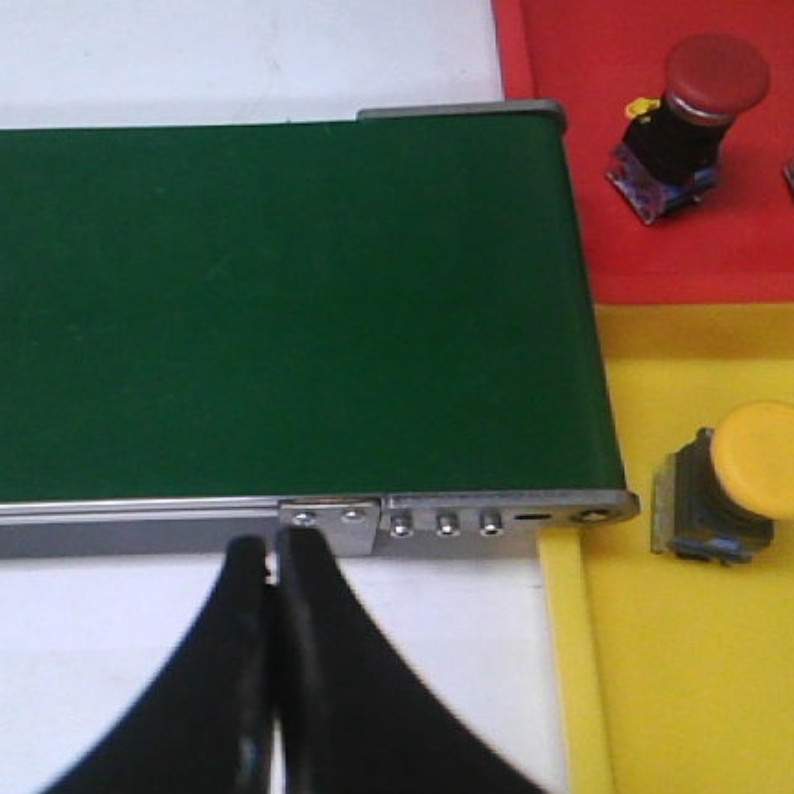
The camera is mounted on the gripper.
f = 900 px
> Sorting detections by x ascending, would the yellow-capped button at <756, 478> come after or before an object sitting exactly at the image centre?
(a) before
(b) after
(b)
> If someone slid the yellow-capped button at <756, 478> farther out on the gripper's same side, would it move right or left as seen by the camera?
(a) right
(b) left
(a)
